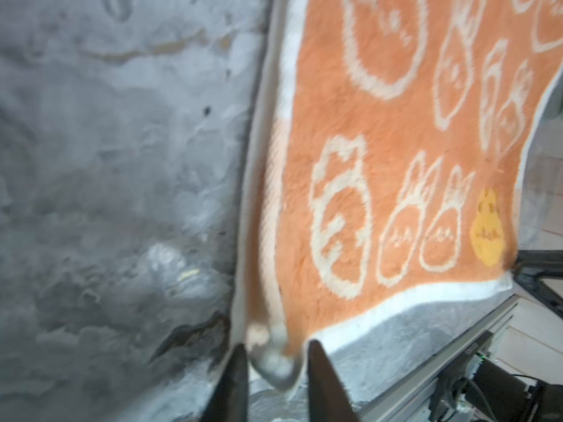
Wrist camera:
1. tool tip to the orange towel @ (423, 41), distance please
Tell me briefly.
I'd put it at 128 mm.
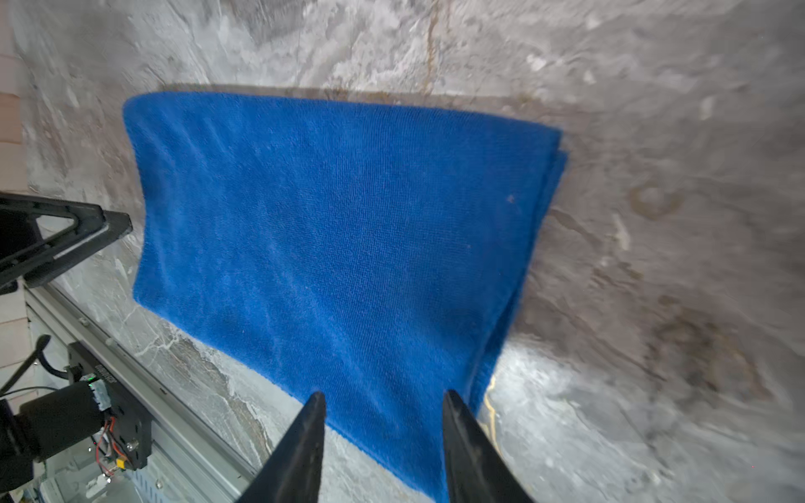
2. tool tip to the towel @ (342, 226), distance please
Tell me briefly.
I'd put it at 84 mm.
